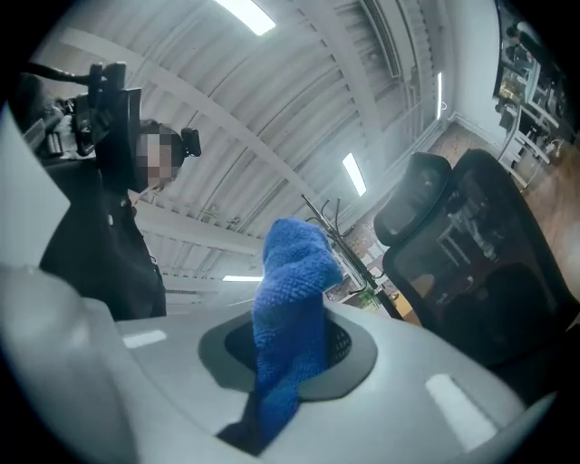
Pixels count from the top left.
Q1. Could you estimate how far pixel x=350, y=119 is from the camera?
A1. Around 1.75 m.

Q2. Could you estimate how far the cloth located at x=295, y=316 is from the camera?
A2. Around 0.06 m.

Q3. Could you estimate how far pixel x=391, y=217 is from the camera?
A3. Around 0.44 m.

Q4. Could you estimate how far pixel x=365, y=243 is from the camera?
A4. Around 2.99 m.

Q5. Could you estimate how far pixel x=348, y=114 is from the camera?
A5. Around 1.68 m.

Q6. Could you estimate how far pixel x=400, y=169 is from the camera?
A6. Around 2.56 m.

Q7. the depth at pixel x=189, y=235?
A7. Around 1.76 m.

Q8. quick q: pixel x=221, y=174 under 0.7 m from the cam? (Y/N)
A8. N.

